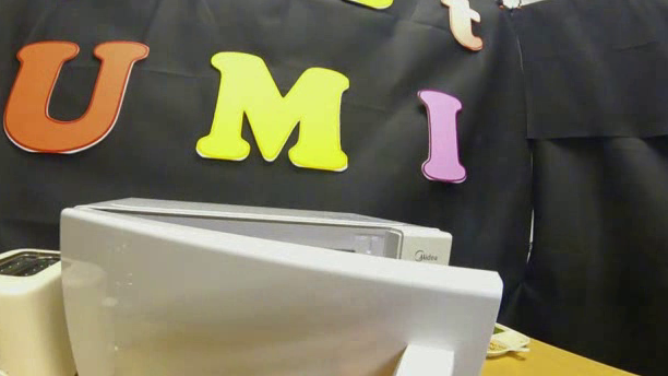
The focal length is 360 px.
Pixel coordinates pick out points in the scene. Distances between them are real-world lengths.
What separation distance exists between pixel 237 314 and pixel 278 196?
595mm

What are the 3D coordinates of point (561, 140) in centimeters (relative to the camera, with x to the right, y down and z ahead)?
(75.1, -20.6, 97.4)

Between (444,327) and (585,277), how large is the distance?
104.1cm

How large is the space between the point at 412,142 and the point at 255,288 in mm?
790

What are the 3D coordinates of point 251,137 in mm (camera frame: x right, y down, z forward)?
(-175, -127, 729)

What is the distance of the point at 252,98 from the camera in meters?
0.739

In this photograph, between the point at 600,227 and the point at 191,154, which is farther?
the point at 600,227

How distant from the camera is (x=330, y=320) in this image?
0.141 meters

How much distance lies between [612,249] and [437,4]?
1055 mm

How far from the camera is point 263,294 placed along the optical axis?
15.0 cm

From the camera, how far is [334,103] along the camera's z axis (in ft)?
2.707

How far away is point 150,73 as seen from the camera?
0.637m

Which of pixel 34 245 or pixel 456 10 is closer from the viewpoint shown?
pixel 34 245

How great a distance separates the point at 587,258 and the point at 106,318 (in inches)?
45.64

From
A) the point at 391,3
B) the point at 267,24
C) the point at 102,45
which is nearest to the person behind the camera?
the point at 102,45

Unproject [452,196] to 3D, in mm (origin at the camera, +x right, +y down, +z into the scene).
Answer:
(325, 19, 918)

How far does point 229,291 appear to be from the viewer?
0.507 feet

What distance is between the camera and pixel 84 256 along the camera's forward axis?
0.631 feet

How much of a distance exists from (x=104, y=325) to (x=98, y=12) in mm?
813

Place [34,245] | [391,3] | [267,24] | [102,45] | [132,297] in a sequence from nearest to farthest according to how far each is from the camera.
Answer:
1. [132,297]
2. [34,245]
3. [102,45]
4. [267,24]
5. [391,3]

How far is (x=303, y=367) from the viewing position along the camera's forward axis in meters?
0.142

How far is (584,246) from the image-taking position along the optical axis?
863 millimetres

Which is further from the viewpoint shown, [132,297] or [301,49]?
[301,49]
